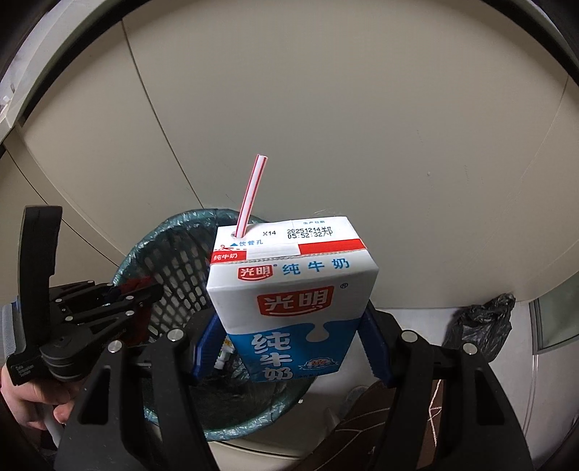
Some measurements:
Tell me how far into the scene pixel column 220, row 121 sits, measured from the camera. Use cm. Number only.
16.7
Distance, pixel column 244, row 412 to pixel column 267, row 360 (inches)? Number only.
6.5
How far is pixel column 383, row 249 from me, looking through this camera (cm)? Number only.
29.8
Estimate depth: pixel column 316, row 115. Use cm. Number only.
15.2
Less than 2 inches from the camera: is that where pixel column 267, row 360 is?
No.
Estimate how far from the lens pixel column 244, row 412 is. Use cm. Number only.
18.9
